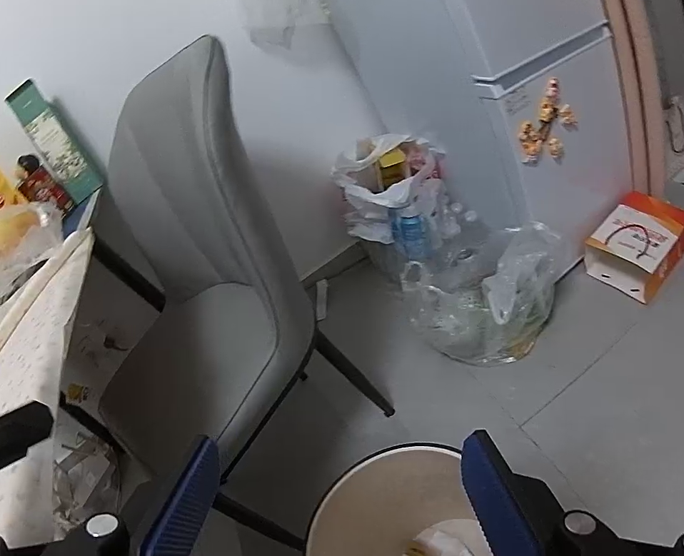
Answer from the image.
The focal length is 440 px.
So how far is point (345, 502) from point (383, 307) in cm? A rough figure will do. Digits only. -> 83
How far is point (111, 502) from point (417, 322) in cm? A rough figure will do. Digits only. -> 115
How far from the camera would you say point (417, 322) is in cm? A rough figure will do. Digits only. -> 98
